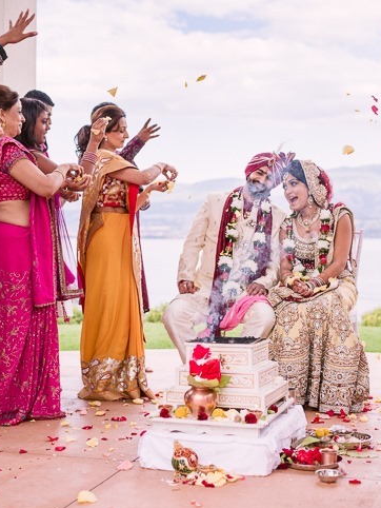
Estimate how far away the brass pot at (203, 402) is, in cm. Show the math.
Endpoints: (184, 402), (217, 402)
True size ≈ 16.8 cm
Size in the image = 217 − 184 = 33 px
Focal length ≈ 770 px
Depth = focal length × true size / size in the image = 770 × 16.8 / 33 = 392.0 cm
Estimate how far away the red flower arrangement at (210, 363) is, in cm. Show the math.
Endpoints: (207, 344), (207, 388)
True size ≈ 22.7 cm
Size in the image = 388 − 344 = 44 px
Depth = focal length × true size / size in the image = 770 × 22.7 / 44 = 397.2 cm
